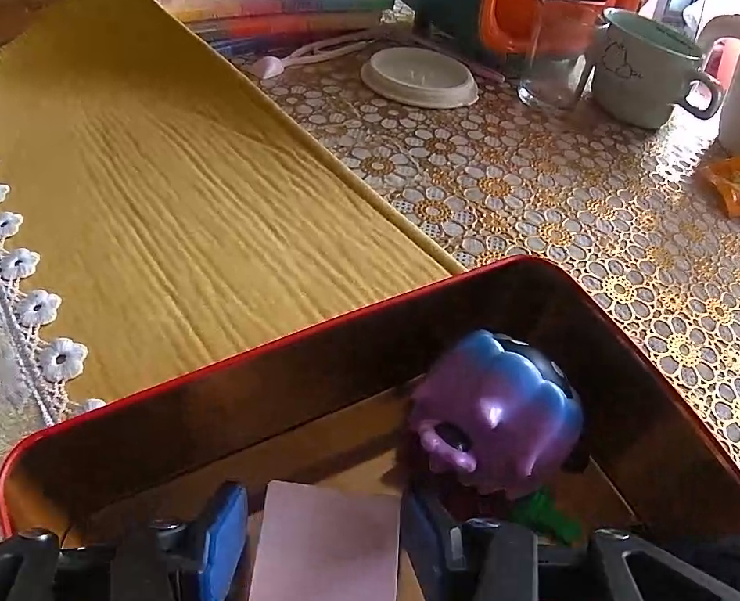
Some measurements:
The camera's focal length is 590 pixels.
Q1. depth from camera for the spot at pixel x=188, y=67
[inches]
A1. 13.8in.

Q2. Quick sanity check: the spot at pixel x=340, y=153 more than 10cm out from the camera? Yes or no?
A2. Yes.

